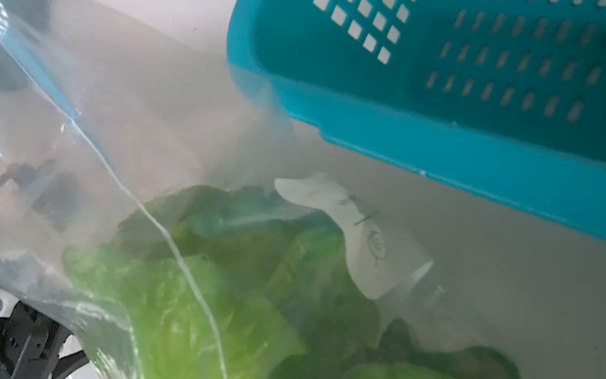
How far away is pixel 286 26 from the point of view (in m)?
0.223

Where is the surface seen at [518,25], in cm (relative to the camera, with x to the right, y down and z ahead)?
(9.6, -7.1, 26.8)

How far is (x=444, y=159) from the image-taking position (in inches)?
6.52

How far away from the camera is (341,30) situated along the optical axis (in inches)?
9.76

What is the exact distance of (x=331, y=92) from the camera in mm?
188

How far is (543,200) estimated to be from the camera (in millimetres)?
153

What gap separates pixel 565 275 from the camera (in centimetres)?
23.7

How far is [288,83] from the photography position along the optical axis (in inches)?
7.79

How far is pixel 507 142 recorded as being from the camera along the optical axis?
159 mm

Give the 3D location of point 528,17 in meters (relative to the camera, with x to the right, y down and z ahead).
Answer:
(0.099, -0.074, 0.265)

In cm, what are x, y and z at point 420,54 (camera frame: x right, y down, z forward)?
(5.7, -6.5, 28.4)

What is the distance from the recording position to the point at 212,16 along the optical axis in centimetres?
35.9
